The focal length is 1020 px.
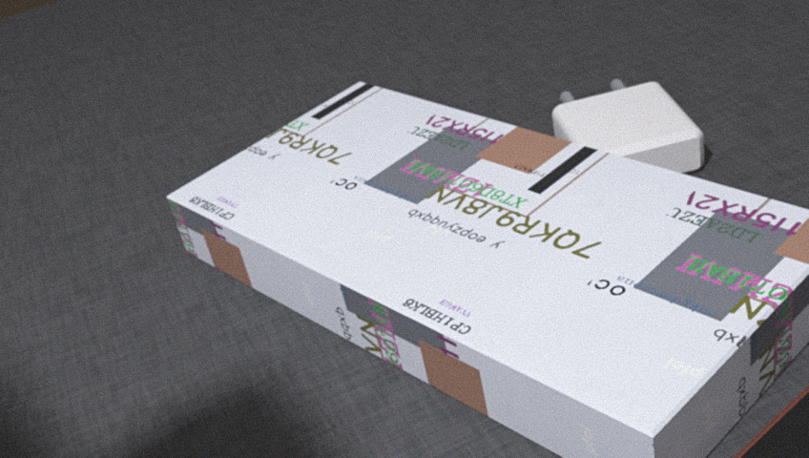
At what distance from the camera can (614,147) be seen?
321mm

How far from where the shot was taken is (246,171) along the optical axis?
1.107 ft

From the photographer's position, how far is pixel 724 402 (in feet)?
0.76

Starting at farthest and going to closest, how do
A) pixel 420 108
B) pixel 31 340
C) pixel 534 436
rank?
pixel 420 108 → pixel 31 340 → pixel 534 436

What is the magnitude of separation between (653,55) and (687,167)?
0.09 meters

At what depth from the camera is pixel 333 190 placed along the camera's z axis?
0.32 m

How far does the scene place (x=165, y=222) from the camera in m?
0.37

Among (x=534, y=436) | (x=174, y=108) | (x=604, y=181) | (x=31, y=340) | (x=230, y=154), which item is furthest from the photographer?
(x=174, y=108)

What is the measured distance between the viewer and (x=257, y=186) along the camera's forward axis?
0.33 m

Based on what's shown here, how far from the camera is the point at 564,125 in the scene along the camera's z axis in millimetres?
341

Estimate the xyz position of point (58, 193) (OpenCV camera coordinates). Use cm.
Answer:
(-13.6, -1.4, 40.3)

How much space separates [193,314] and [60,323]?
4.6cm

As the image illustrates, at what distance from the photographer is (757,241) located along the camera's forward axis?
25.5cm

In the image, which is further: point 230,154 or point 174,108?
point 174,108

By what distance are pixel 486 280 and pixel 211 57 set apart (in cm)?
27.0

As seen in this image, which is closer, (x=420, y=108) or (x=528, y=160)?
(x=528, y=160)

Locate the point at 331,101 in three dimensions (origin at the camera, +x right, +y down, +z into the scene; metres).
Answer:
(-0.026, -0.046, 0.369)

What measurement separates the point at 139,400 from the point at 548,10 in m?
0.27

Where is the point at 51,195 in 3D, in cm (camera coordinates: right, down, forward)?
(-13.9, -1.3, 40.3)

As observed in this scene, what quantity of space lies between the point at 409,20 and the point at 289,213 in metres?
0.20

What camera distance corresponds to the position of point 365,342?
0.930 feet

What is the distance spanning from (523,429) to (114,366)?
12.8 cm
